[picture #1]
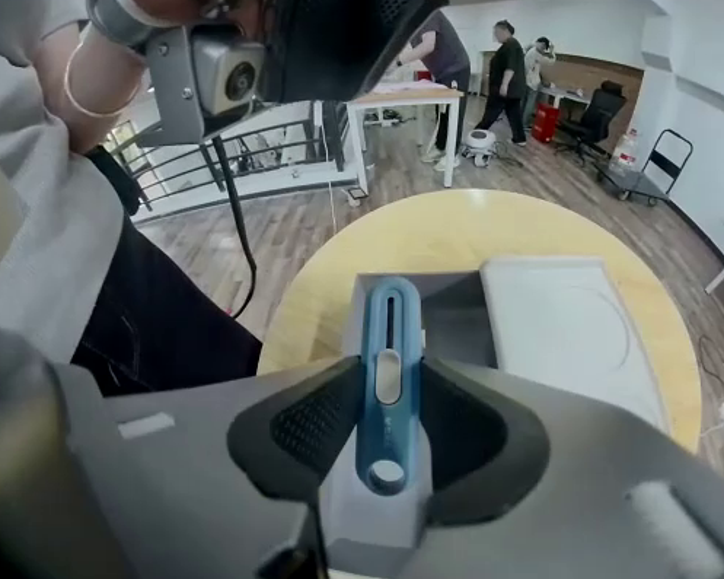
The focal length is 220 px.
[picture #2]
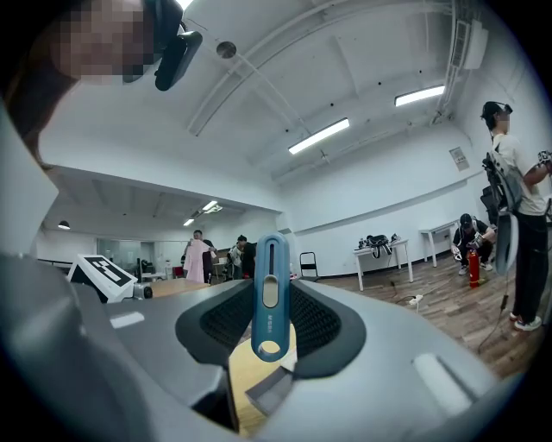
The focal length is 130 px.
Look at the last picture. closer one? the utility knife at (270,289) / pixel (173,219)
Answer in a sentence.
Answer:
Of pixel (173,219) and the utility knife at (270,289), the one nearer the lens is the utility knife at (270,289).
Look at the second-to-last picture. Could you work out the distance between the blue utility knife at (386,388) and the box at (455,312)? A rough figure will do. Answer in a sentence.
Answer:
A string stretched from the blue utility knife at (386,388) to the box at (455,312) would measure 0.16 meters.
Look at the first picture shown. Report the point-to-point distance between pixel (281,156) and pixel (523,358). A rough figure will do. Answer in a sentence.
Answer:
Pixel (281,156) and pixel (523,358) are 2.17 meters apart.
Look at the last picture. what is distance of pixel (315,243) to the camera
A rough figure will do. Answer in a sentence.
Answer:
The camera sees pixel (315,243) at a depth of 3.17 meters.
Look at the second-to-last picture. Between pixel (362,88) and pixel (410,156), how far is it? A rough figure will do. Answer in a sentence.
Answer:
A straight line from pixel (410,156) to pixel (362,88) would be 2.25 meters long.
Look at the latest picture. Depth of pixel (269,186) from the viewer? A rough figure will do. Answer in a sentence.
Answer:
The distance from the camera to pixel (269,186) comes out to 3.25 meters.
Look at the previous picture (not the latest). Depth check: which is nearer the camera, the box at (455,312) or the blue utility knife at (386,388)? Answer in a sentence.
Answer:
Of the box at (455,312) and the blue utility knife at (386,388), nearest the camera position is the blue utility knife.
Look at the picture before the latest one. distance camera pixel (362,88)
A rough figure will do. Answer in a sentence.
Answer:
Pixel (362,88) has a depth from the camera of 0.08 meters.
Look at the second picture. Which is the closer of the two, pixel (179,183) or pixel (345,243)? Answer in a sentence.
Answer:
Pixel (179,183) and pixel (345,243) differ in depth, and the closer of them is pixel (179,183).
